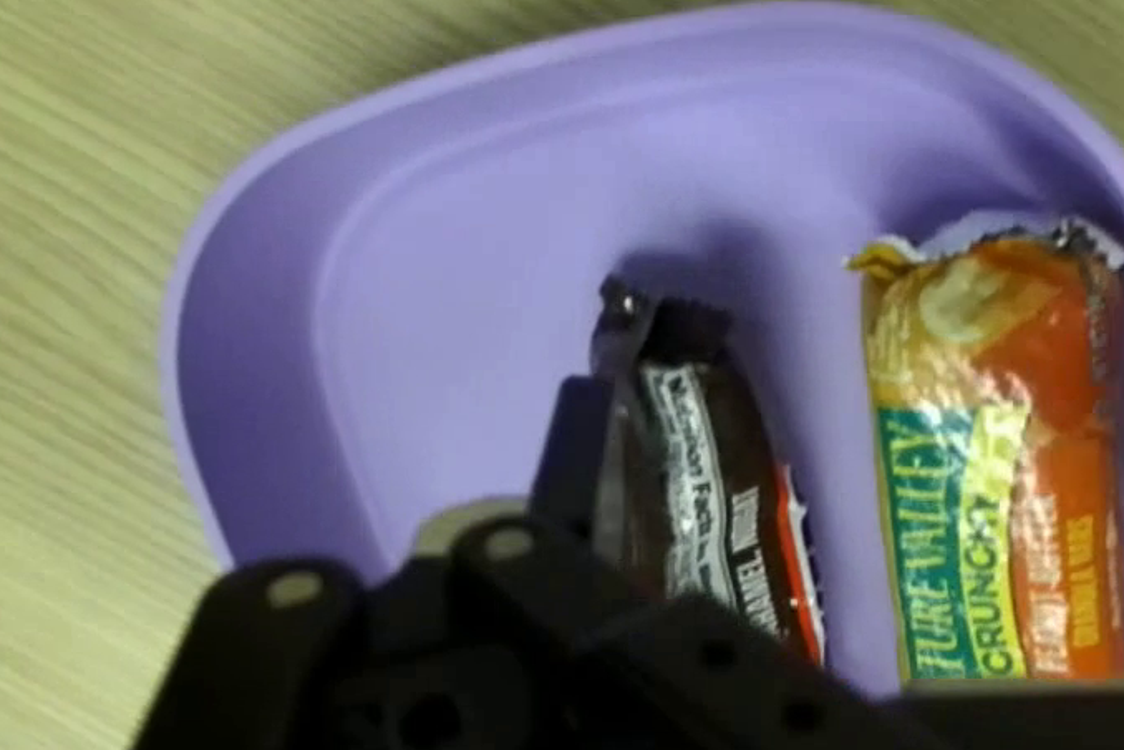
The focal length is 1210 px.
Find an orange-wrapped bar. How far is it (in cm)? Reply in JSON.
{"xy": [997, 477], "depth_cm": 19.4}
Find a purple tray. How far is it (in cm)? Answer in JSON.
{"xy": [445, 262], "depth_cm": 23.5}
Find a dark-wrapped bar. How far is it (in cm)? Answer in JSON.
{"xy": [708, 477], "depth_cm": 20.5}
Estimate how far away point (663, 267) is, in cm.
22.6
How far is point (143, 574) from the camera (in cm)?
28.4
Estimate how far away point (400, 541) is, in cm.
26.3
